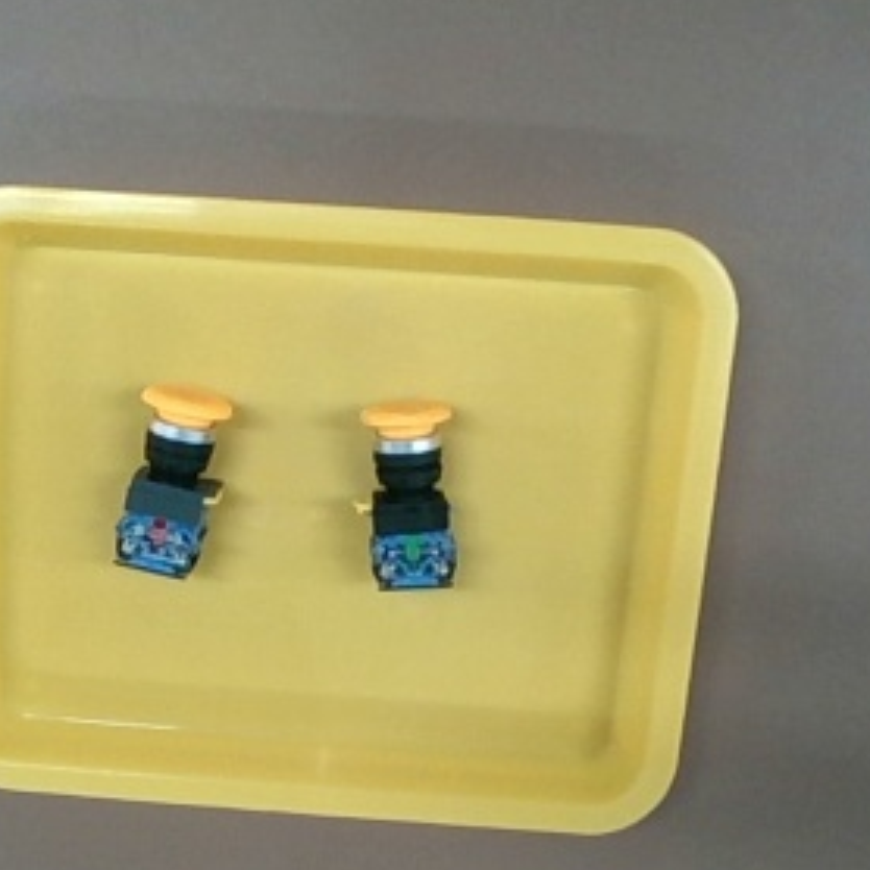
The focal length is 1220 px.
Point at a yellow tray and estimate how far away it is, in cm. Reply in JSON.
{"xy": [514, 699], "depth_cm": 56.2}
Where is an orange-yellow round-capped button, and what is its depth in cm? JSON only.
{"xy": [186, 405], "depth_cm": 51.0}
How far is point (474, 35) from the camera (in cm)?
50.1
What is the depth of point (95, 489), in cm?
54.9
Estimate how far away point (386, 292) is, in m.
0.526
